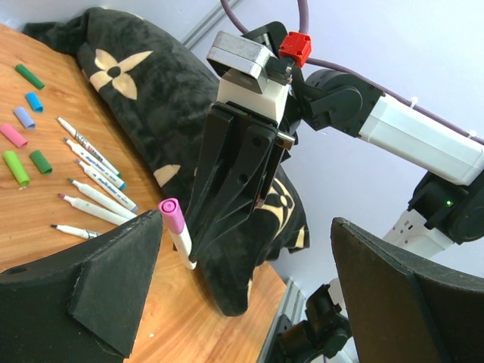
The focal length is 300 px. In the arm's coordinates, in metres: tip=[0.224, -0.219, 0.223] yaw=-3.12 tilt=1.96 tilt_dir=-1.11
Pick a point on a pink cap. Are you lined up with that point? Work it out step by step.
Pink cap: pixel (170, 209)
Spot straight below the gripper: below the image
Error right in the image ≈ -0.025 m
Error up in the image ≈ 0.035 m
Image right, in the arm's axes = (cos(yaw), sin(yaw)) = (cos(-3.12), sin(-3.12)) = (-1.000, -0.022)
Image up, in the arm's axes = (-sin(yaw), cos(yaw)) = (0.022, -1.000)
Move = error right × image right + error up × image up = -0.025 × (-1.000, -0.022) + 0.035 × (0.022, -1.000) = (0.026, -0.034) m
New position = tip + move = (0.224, -0.219) + (0.026, -0.034) = (0.250, -0.253) m
Length of the move = √(0.026² + (-0.034)²) = 0.043 m
Lined up (within 0.02 m)? 0.043 ≥ 0.02, so no
